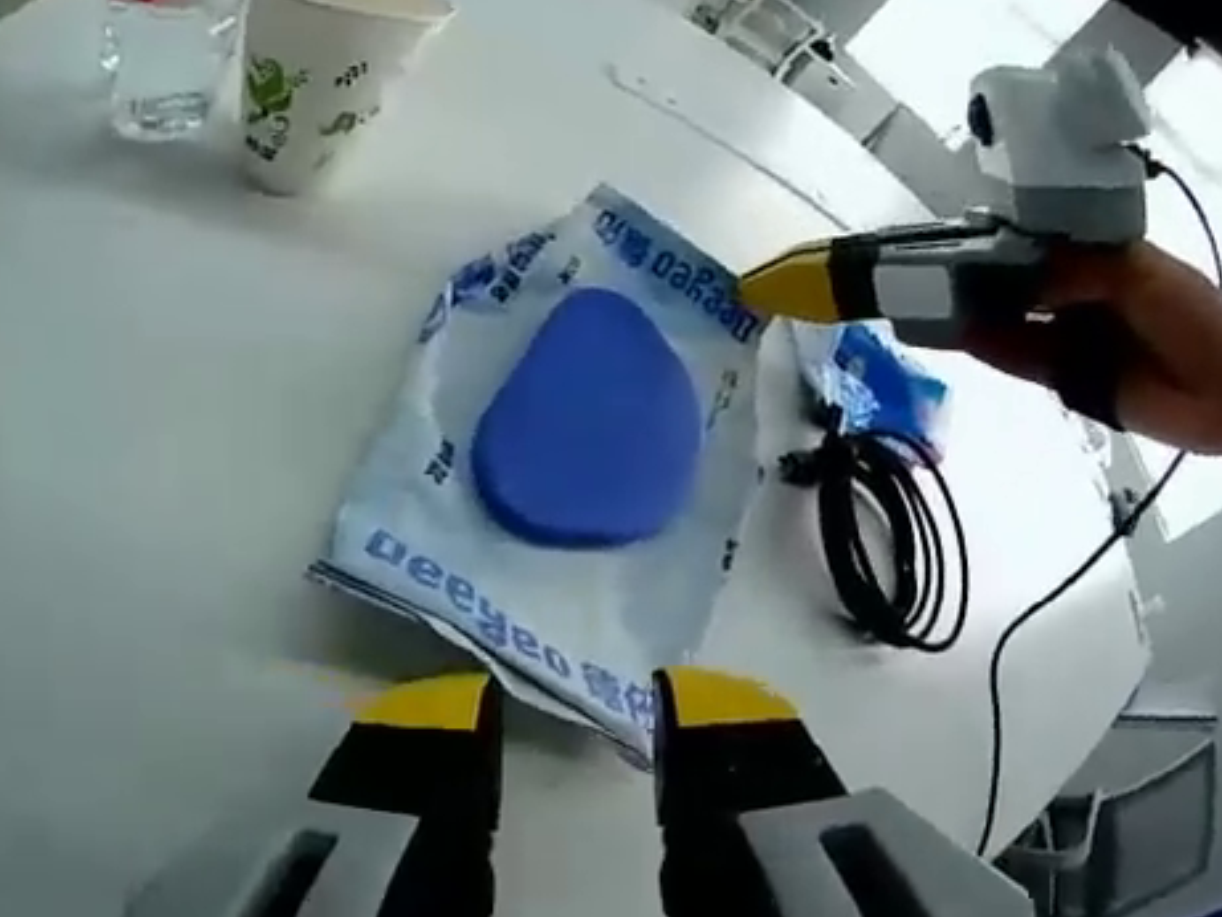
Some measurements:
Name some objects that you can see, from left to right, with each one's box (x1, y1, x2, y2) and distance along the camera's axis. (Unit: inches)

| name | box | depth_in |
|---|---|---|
| blue oval object | [472, 289, 702, 549] | 7.1 |
| black coiled cable | [779, 411, 970, 652] | 9.2 |
| blue plastic packaging bag | [790, 321, 949, 458] | 12.4 |

